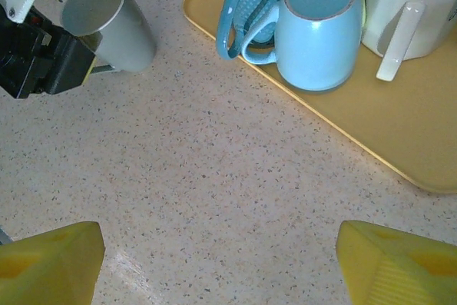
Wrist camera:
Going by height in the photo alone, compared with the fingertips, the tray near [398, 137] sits higher.
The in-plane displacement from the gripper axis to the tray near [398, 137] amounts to 17.3 cm to the right and 6.4 cm down.
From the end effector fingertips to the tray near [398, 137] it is 25.9 cm.
